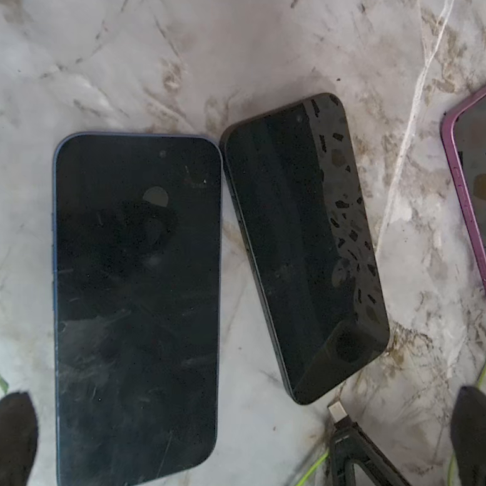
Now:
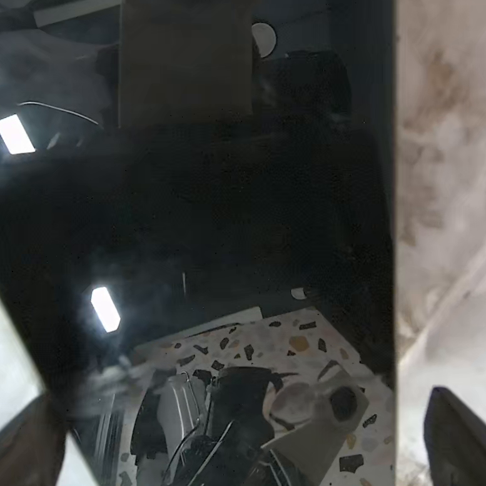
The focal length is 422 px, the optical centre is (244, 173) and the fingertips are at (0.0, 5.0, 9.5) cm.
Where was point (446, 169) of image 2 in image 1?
[368, 174]
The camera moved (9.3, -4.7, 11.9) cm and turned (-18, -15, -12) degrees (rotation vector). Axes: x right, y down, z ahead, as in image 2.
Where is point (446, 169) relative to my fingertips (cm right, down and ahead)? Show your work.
In image 1: (368, 174)
Lens distortion: small
Without the rotation = (368, 174) rotated by (18, 15, 12) degrees = (522, 73)
Shift in y = 73 - 169 = -96 px
Pixels from centre = 73 - 173 = -100 px
Depth = (focal length * move down - pixels from centre * move ahead) / shift = (422 * (-4.7) - (-100) * 11.9) / (-96) = (-1983.4 - (-1190)) / (-96) = -793.4 / (-96) = 8.3 cm
Right of the camera = (x - centre x) * depth / focal length = (446 - 244) * 8.3 / 422 = 4.0 cm
Down from the camera = (y - centre y) * depth / focal length = (169 - 173) * 8.3 / 422 = -0.1 cm
Offset = (right, down, depth) - fingertips = (4.0, -0.1, 8.3) - (0.0, 5.0, 9.5) = (4.0, -5.1, -1.2) cm
Is that point where the fingertips would close? no
